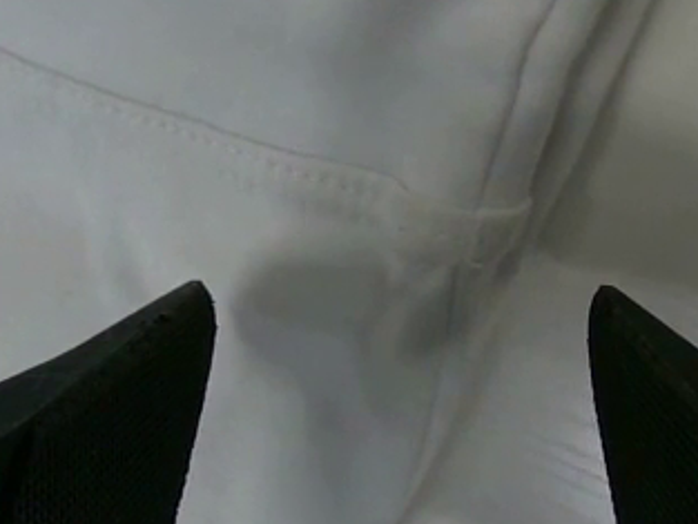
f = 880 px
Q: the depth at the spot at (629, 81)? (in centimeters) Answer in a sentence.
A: The depth of the spot at (629, 81) is 14.2 cm.
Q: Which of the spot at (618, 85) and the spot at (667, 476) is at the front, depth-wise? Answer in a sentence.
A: Between the spot at (618, 85) and the spot at (667, 476), the one closer to the camera is the spot at (667, 476).
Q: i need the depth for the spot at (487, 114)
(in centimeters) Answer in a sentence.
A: The camera sees the spot at (487, 114) at a depth of 15.0 cm.
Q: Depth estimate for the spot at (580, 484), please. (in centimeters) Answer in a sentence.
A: The spot at (580, 484) is at a depth of 17.0 cm.
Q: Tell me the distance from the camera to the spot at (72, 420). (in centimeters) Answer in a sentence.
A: The distance between the lens and the spot at (72, 420) is 9.6 cm.
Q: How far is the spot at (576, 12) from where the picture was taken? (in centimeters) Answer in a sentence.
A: The estimated depth of the spot at (576, 12) from the camera is 14.0 cm.
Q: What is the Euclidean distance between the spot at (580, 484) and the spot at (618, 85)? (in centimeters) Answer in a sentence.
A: The straight-line distance between the spot at (580, 484) and the spot at (618, 85) is 7.8 cm.
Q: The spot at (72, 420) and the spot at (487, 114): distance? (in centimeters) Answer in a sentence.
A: From the spot at (72, 420) to the spot at (487, 114) it is 8.7 cm.
